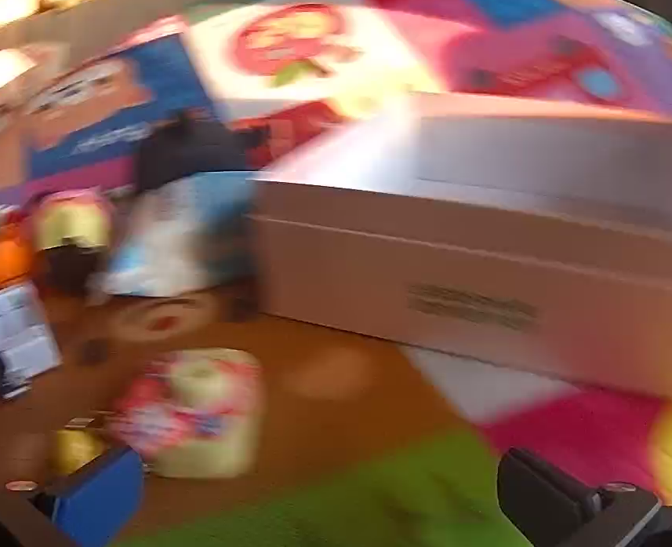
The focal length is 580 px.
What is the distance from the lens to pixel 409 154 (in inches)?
15.50

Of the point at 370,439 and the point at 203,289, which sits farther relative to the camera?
the point at 203,289

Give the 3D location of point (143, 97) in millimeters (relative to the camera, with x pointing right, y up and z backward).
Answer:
(-191, 178, -546)

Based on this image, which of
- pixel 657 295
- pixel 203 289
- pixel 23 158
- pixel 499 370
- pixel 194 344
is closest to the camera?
pixel 657 295

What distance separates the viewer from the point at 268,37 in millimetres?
593

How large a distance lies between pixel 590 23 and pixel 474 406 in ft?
1.685

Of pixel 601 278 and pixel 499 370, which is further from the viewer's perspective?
pixel 499 370

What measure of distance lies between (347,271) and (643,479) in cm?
14.6

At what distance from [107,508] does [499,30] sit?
0.581m

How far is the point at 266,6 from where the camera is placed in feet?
2.066

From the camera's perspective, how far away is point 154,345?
0.879 ft

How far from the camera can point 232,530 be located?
17.1cm

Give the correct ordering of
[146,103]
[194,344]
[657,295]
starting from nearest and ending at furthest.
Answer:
[657,295]
[194,344]
[146,103]

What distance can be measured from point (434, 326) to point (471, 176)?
191mm

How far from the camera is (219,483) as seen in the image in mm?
189

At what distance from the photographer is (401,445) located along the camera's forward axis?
0.656ft

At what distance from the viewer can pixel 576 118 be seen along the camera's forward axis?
34.7cm

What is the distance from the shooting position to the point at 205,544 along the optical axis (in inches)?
6.55

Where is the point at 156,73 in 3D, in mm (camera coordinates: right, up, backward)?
(-187, 214, -574)

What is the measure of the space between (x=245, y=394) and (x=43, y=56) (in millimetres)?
1355

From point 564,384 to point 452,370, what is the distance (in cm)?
4.7

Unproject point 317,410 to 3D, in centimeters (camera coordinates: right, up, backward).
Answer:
(-0.7, -5.2, -21.9)

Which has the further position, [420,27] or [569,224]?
[420,27]
